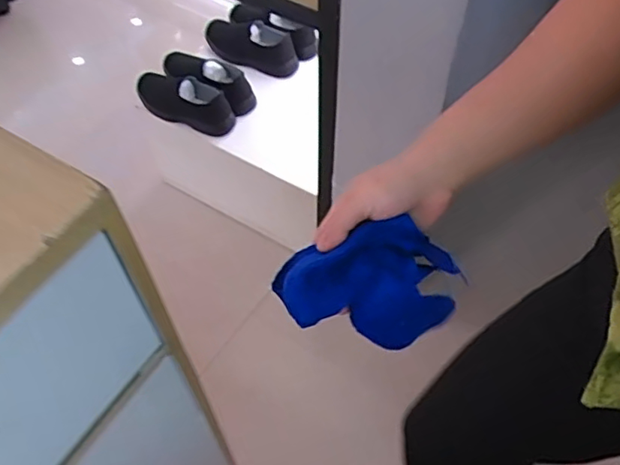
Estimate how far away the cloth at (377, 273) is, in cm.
46.5
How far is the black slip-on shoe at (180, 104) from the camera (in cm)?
150.0
